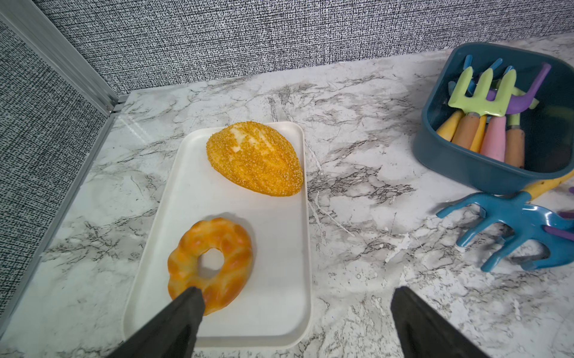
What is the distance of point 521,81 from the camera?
328 millimetres

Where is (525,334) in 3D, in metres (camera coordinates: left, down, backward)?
(-0.233, 0.144, -0.200)

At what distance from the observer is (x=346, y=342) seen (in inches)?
8.27

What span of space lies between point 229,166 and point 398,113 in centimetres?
30.2

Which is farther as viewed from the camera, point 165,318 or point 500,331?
point 500,331

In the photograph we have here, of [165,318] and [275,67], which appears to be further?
[275,67]

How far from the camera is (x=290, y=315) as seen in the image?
0.733ft

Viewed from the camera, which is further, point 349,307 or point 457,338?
point 349,307

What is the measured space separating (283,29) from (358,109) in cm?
22.6

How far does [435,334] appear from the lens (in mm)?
66

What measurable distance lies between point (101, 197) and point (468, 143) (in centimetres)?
55.0

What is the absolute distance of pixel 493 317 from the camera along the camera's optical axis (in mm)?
209

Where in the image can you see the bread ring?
(211,264)

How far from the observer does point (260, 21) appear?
0.40 meters

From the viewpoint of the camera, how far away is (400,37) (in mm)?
438

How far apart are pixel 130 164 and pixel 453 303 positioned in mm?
507

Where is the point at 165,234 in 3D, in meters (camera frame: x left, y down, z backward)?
(0.181, 0.069, -0.283)

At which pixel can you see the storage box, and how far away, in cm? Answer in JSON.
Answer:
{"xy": [460, 168], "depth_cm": 25.9}

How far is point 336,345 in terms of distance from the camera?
209 millimetres
